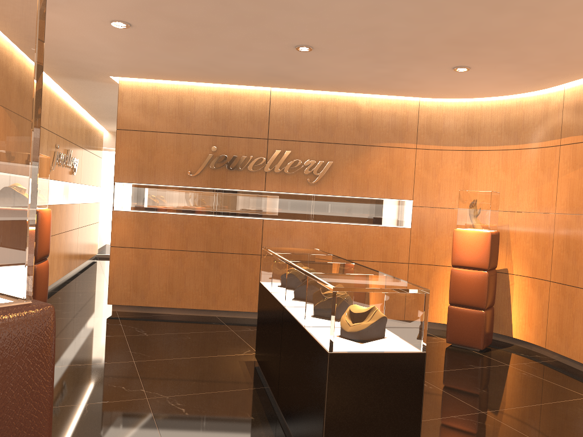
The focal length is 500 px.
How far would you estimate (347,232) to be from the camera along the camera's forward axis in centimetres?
729

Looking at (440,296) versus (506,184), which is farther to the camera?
(440,296)

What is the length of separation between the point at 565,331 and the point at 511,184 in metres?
1.99

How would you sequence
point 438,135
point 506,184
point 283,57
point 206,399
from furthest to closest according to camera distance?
point 438,135 > point 506,184 > point 283,57 > point 206,399

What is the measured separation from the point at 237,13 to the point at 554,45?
2.95 m

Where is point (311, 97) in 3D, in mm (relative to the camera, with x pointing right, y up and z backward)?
(289, 1738, -7218)

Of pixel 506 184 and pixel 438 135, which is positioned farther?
pixel 438 135

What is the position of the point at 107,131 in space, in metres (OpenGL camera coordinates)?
(-4.80, 2.26, -13.16)

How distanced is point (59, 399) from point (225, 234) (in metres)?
3.52

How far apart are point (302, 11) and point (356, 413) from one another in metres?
3.18

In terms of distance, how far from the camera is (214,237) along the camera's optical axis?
23.7ft

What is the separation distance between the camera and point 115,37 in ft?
17.3

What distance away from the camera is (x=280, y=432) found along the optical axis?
12.2 ft

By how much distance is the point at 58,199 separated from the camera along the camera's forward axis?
28.3ft

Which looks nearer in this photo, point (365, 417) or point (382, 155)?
point (365, 417)

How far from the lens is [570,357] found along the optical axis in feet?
19.1

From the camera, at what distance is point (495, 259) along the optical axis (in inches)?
250

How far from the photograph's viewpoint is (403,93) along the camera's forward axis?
698cm

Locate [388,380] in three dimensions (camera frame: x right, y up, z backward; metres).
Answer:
(0.57, -0.94, -2.94)

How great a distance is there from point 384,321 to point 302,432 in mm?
999

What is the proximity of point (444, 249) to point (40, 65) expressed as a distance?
7.03 metres

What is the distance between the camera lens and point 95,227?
501 inches

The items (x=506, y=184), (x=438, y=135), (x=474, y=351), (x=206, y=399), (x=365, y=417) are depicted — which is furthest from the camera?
(x=438, y=135)
